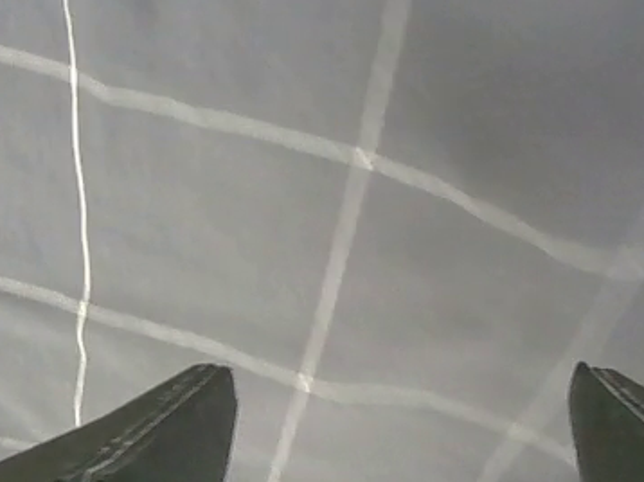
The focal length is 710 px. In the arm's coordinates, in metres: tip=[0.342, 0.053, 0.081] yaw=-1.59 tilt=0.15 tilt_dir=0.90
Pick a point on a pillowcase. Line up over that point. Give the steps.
Pillowcase: pixel (425, 123)
Spot straight below the gripper: (425, 162)
Gap right in the image ≈ 0.000 m
Gap up in the image ≈ 0.012 m
Image right, in the arm's axes = (cos(yaw), sin(yaw)) = (cos(-1.59), sin(-1.59)) = (-0.019, -1.000)
Image up, in the arm's axes = (-sin(yaw), cos(yaw)) = (1.000, -0.019)
Move = gap right · image right + gap up · image up = 0.000 · (-0.019, -1.000) + 0.012 · (1.000, -0.019) = (0.012, 0.000) m
Target = tip + move = (0.342, 0.053) + (0.012, 0.000) = (0.354, 0.053) m
Length of the move = √(0.012² + 0.000²) = 0.012 m
Lined up before the move (within 0.02 m)? 0.012 < 0.02, so yes
